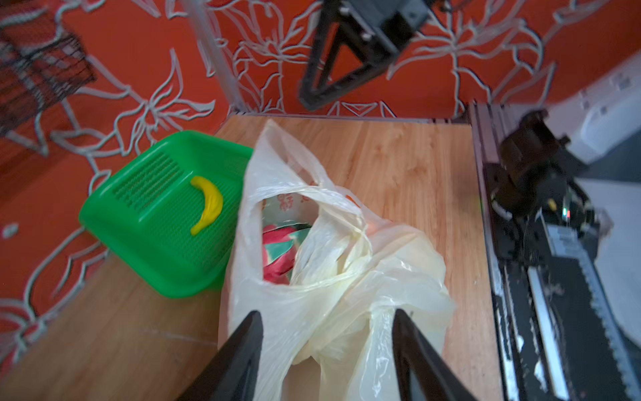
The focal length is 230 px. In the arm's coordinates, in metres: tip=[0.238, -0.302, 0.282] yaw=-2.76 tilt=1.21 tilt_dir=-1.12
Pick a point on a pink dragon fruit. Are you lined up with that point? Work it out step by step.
Pink dragon fruit: at (277, 250)
Spot straight below the gripper: (352, 366)
Offset right in the picture ≈ -0.082 m
Offset up in the picture ≈ 0.113 m
Picture right, in the arm's axes = (cos(yaw), sin(yaw)) = (cos(-2.76), sin(-2.76)) = (-0.928, -0.372)
Picture up, in the arm's axes = (-sin(yaw), cos(yaw)) = (0.372, -0.928)
Move = offset right · picture right + offset up · picture up = -0.082 · (-0.928, -0.372) + 0.113 · (0.372, -0.928) = (0.118, -0.074) m
Goal = tip + move = (0.238, -0.302) + (0.118, -0.074) = (0.356, -0.376) m
Distance to move = √(0.118² + (-0.074)²) = 0.139 m
Lined up (within 0.02 m)? 0.139 ≥ 0.02, so no
